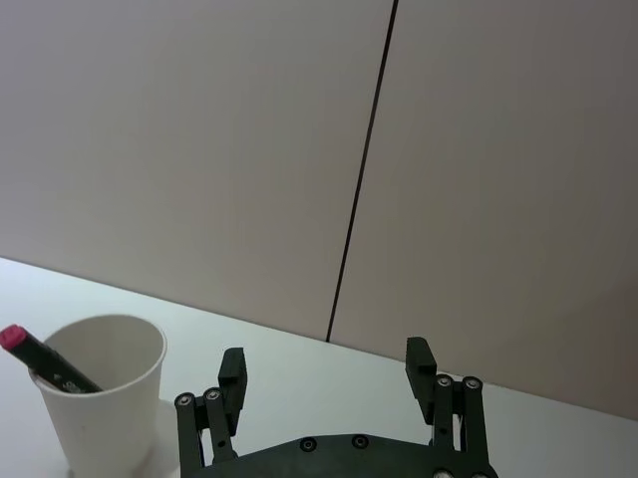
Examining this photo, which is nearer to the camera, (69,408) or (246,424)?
(69,408)

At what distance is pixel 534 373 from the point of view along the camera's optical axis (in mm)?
466

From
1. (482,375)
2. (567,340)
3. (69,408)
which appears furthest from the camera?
(482,375)

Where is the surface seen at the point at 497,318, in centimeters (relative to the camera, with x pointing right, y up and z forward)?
(20.7, -9.0, 44.6)

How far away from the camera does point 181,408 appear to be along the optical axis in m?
0.136

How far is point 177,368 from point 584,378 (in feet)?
1.538

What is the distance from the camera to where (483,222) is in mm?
406

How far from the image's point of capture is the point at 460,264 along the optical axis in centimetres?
43.0

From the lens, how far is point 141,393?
0.276 meters

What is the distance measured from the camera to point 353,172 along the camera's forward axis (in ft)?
1.364

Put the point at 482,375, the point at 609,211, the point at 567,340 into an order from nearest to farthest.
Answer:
the point at 609,211
the point at 567,340
the point at 482,375

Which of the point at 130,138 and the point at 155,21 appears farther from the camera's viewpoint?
the point at 130,138

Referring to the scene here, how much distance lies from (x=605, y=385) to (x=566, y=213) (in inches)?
8.92

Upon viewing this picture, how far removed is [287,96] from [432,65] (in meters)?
0.142

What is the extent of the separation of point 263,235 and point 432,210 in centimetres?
19.5

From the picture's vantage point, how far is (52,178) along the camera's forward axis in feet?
1.644

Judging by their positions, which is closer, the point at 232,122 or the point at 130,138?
the point at 232,122

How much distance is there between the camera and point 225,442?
12.6cm

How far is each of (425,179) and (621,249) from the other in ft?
0.670

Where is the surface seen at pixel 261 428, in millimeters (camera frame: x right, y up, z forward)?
(-54, -187, 385)

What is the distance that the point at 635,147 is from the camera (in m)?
0.347

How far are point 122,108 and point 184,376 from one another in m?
0.310

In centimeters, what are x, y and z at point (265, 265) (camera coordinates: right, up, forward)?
(-6.3, -3.2, 48.7)
